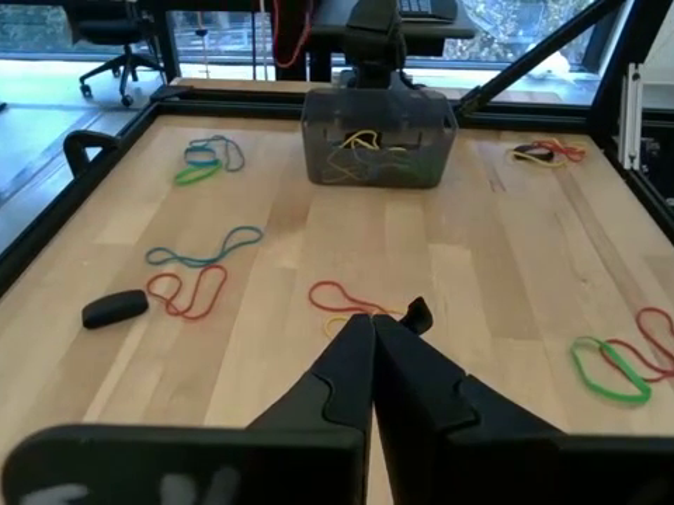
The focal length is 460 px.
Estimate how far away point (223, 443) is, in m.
0.035
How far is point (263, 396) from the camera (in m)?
0.365
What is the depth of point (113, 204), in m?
0.569
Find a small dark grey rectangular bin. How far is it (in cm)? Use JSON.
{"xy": [378, 126], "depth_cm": 67.5}
